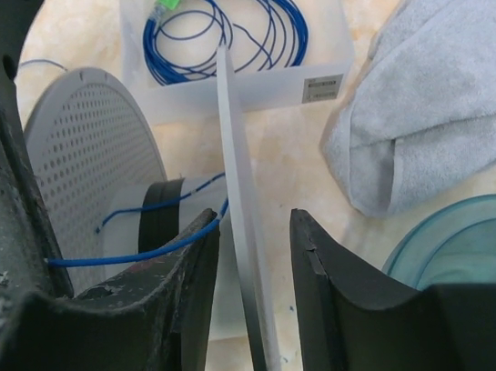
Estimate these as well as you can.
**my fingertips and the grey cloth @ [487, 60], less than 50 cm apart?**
Yes

